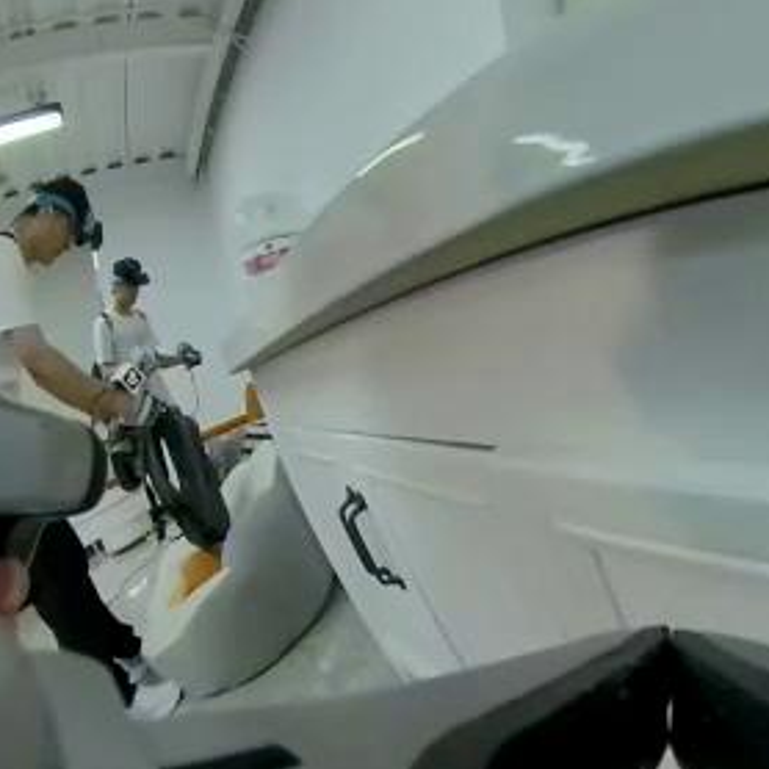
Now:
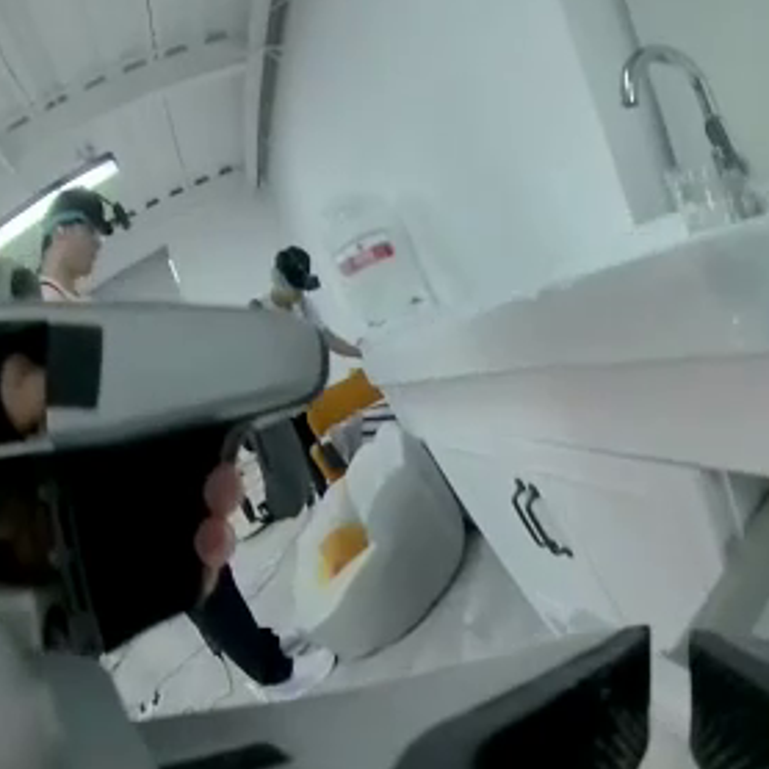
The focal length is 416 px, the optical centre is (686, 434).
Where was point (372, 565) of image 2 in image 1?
[219, 596]
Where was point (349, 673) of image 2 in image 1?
[200, 710]
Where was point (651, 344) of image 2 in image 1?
[405, 228]
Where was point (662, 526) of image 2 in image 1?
[475, 540]
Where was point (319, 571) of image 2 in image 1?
[174, 595]
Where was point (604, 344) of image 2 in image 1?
[368, 245]
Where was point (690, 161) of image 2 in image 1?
hidden
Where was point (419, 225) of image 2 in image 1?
hidden
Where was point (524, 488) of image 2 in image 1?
[352, 498]
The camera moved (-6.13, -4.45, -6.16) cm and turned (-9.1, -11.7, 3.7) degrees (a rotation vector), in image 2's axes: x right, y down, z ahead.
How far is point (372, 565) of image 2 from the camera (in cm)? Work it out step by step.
In image 1: (219, 596)
Lens distortion: too large to triangulate
Depth ≈ 106.7 cm
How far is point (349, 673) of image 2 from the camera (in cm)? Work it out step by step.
In image 1: (200, 710)
Lens distortion: too large to triangulate
Depth ≈ 112.1 cm
